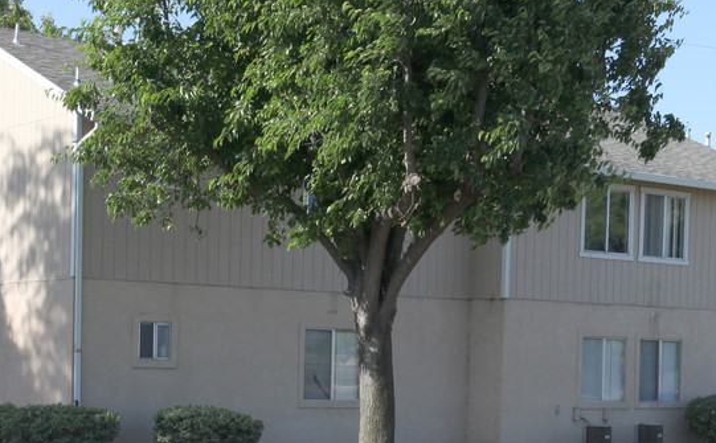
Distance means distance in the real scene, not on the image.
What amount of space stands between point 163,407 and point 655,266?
9735 millimetres

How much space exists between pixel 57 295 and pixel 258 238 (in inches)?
128

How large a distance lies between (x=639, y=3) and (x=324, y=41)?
4.19 metres

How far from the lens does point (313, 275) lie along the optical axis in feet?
72.2

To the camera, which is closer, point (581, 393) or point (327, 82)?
point (327, 82)

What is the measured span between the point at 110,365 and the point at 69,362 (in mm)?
595

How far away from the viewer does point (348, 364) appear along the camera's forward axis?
878 inches

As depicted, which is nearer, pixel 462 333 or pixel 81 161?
pixel 81 161

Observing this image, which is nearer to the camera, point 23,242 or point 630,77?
point 630,77

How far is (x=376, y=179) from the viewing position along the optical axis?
16228mm

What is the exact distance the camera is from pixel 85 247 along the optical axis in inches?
787

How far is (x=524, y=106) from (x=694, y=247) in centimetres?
1048

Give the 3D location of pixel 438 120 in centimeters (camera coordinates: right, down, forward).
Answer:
(104, -129, 1668)

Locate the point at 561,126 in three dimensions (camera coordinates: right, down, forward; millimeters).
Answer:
(2579, -1213, 16334)

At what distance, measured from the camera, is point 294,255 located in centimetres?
2184

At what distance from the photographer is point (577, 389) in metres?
23.4

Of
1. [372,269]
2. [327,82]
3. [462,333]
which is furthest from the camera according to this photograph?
[462,333]

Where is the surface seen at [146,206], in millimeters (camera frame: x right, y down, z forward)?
(-2897, -193, 18435)

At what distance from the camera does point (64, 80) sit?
69.3 ft

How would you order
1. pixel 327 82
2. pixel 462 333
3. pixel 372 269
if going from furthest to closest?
pixel 462 333
pixel 372 269
pixel 327 82

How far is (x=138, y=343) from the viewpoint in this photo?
20.3 meters

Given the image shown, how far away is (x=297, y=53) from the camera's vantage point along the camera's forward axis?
657 inches

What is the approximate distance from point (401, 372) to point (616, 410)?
4352mm
